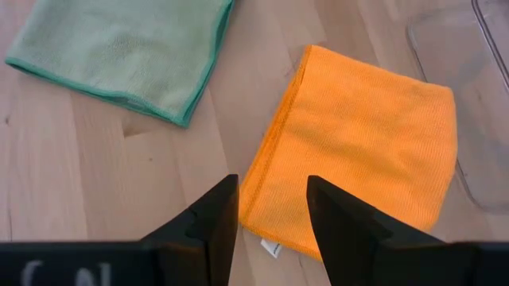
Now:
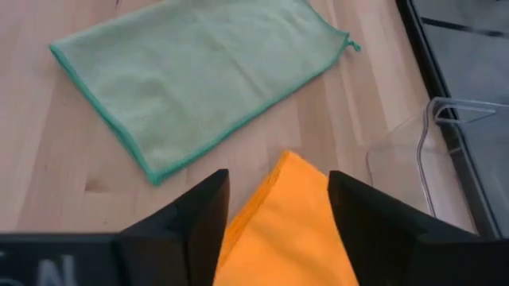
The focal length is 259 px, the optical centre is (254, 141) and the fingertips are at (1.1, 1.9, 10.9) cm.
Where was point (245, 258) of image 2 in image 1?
[288, 162]
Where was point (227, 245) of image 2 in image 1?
[267, 153]
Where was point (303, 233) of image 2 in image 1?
[345, 125]
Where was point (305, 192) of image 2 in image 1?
[337, 82]
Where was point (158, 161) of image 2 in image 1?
[175, 104]
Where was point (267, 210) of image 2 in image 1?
[300, 110]
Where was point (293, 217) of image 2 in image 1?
[329, 111]
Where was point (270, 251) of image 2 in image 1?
[313, 150]
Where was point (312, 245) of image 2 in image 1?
[357, 135]
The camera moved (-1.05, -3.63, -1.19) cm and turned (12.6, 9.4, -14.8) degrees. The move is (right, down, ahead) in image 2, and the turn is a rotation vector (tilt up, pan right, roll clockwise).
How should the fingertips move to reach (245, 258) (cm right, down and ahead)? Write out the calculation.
Match in image 1: (288, 162)
Lens distortion: small
With the camera's turn undone = (288, 162) rotated by (-12.6, -9.4, 14.8) degrees = (232, 223)
Shift in y = 223 - 258 = -35 px
Pixels from centre = 223 - 141 = 82 px
Depth = (focal length · move down - pixels from centre · move ahead) / shift = (259 · (-3.63) - 82 · (-1.19)) / (-35) = (-940.17 - (-97.58)) / (-35) = -842.59 / (-35) = 24.1 cm
Right of the camera = (x - centre x) · depth / focal length = (245 - 254) · 24.1 / 259 = -0.8 cm
Down from the camera = (y - centre y) · depth / focal length = (258 - 141) · 24.1 / 259 = 10.9 cm
Offset = (right, down, depth) - fingertips = (-0.8, 10.9, 24.1) - (1.1, 1.9, 10.9) = (-1.9, 9.0, 13.2) cm
Would the fingertips close on that exact spot? no
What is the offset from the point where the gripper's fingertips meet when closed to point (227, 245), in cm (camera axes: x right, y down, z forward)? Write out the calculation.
Match in image 1: (267, 153)
Lens distortion: small
With the camera's turn undone = (267, 153) rotated by (-12.6, -9.4, 14.8) degrees = (213, 209)
Shift in y = 209 - 245 = -36 px
Pixels from centre = 209 - 141 = 68 px
Depth = (focal length · move down - pixels from centre · move ahead) / shift = (259 · (-3.63) - 68 · (-1.19)) / (-36) = (-940.17 - (-80.92)) / (-36) = -859.25 / (-36) = 23.9 cm
Right of the camera = (x - centre x) · depth / focal length = (227 - 254) · 23.9 / 259 = -2.5 cm
Down from the camera = (y - centre y) · depth / focal length = (245 - 141) · 23.9 / 259 = 9.6 cm
Offset = (right, down, depth) - fingertips = (-2.5, 9.6, 23.9) - (1.1, 1.9, 10.9) = (-3.6, 7.7, 13.0) cm
Would the fingertips close on that exact spot? no
